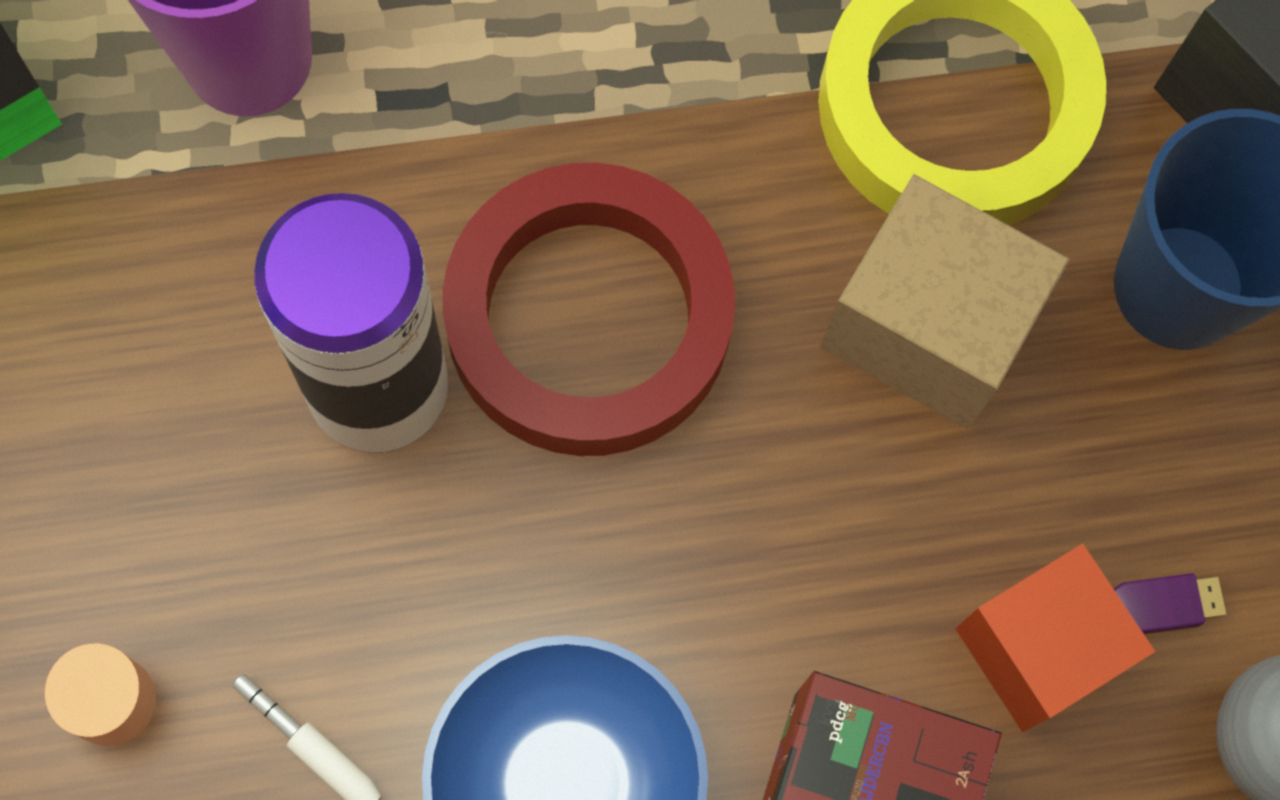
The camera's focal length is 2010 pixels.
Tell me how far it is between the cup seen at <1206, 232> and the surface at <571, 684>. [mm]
The distance separating the cup seen at <1206, 232> and the surface at <571, 684> is roughly 301 millimeters.
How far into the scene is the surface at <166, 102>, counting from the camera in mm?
The surface at <166, 102> sits 784 millimeters from the camera.
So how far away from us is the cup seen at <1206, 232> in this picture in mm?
Seen from the camera, the cup seen at <1206, 232> lies at a depth of 776 millimeters.
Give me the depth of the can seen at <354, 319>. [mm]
In camera coordinates, the can seen at <354, 319> has a depth of 622 millimeters.
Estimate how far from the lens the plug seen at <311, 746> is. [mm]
The distance from the camera to the plug seen at <311, 746> is 707 millimeters.
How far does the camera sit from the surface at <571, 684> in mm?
From where the picture was taken, the surface at <571, 684> is about 719 millimeters away.
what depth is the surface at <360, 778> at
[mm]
Along the camera's viewing axis, the surface at <360, 778> is 705 millimeters out.
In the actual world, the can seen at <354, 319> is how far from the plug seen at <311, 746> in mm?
The distance from the can seen at <354, 319> to the plug seen at <311, 746> is 172 millimeters.
